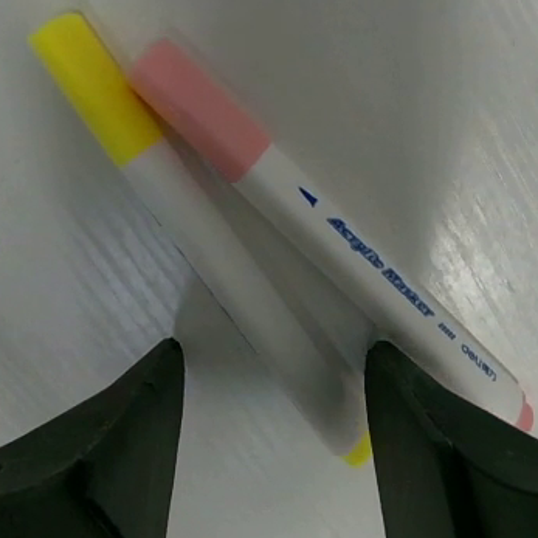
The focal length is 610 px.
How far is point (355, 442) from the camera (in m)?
0.16
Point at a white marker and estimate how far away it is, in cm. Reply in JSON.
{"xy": [327, 396], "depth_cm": 15.2}
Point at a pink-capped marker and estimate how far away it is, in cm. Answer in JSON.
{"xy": [169, 79], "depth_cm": 12.4}
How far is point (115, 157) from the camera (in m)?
0.13
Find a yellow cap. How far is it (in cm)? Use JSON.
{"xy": [73, 55], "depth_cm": 12.2}
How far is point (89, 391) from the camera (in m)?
0.16
